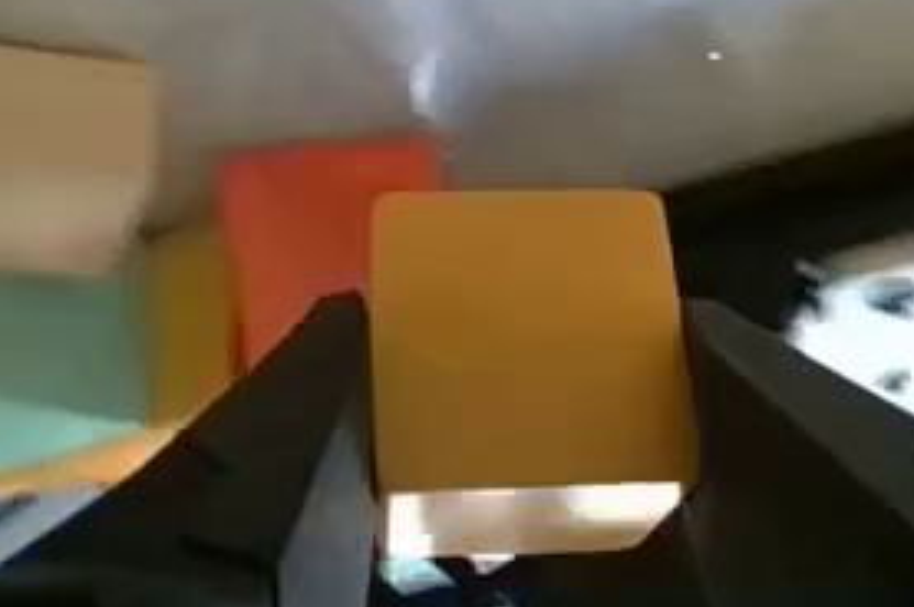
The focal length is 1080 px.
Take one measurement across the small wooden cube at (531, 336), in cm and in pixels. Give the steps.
Actual size ≈ 3.4 cm
Endpoints: (527, 193), (538, 552)
Size in the image = √((538 − 527)² + (552 − 193)²) = 359 px
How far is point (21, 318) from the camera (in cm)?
13.1
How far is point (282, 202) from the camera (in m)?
0.13
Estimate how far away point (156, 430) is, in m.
0.14
